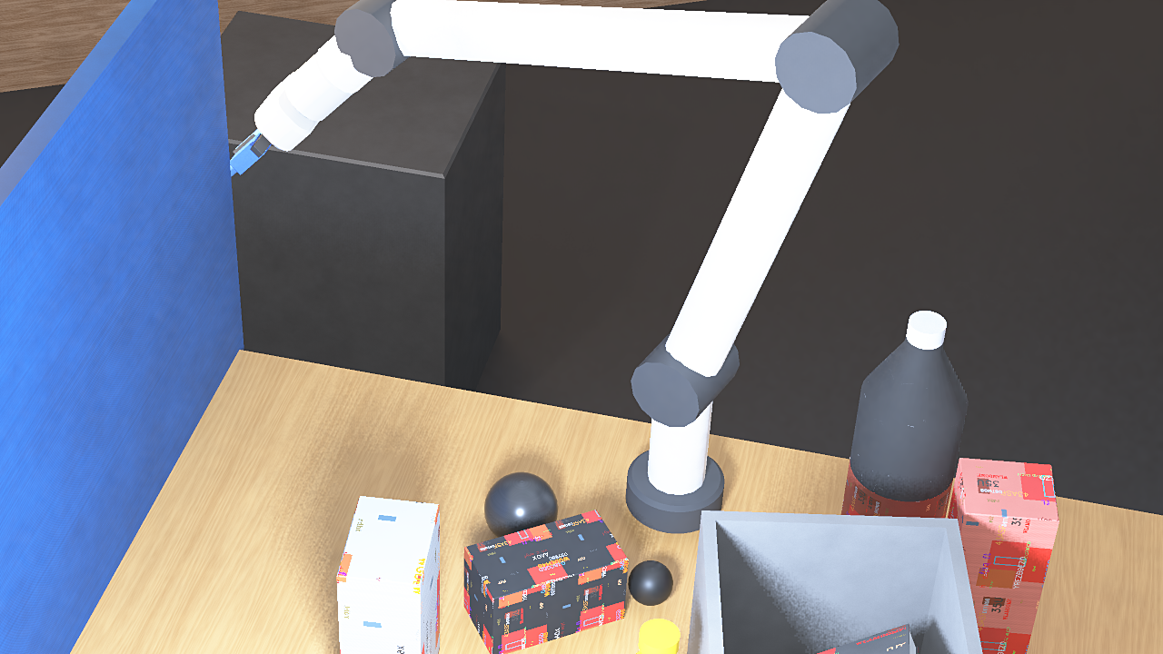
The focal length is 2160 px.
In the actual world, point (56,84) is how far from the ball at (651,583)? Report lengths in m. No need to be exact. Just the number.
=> 2.6
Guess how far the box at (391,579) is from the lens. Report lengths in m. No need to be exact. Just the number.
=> 1.7
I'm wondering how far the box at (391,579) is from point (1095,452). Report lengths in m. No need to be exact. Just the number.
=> 2.0
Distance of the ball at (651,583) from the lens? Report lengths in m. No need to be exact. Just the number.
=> 1.9
